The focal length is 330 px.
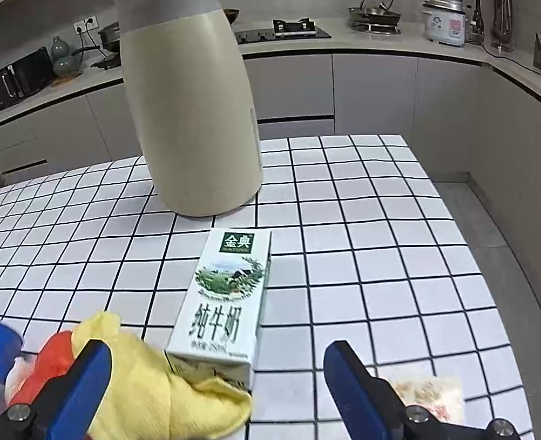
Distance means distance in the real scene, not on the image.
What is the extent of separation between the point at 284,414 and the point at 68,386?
0.163m

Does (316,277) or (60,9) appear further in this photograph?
(60,9)

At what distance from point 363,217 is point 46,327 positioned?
34.1 centimetres

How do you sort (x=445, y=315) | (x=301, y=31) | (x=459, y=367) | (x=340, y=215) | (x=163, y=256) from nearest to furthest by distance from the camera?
(x=459, y=367) → (x=445, y=315) → (x=163, y=256) → (x=340, y=215) → (x=301, y=31)

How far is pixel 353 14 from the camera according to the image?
5.065 feet

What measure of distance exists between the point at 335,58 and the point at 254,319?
147.3cm

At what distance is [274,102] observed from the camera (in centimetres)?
154.0

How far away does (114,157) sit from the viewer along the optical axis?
5.536 ft

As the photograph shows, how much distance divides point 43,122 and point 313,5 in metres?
1.712

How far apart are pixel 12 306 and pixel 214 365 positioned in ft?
0.875

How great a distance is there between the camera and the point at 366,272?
0.285 meters

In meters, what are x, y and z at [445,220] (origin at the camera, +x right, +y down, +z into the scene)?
(0.195, -0.004, 0.330)

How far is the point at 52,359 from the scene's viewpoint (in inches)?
7.11

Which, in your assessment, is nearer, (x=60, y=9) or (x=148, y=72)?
(x=148, y=72)

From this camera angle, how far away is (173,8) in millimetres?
231

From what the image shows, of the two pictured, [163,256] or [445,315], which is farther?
[163,256]

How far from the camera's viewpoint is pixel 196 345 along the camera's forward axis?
0.185m

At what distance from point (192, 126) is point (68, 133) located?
5.515 ft

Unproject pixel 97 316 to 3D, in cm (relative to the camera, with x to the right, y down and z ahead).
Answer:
(-12.7, 7.1, 21.4)

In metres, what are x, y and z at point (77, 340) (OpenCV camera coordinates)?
(-0.130, 0.081, 0.187)

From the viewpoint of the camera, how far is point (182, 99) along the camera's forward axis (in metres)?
0.275

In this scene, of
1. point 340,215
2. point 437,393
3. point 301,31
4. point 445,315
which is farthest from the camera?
point 301,31

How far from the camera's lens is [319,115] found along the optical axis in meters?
1.597
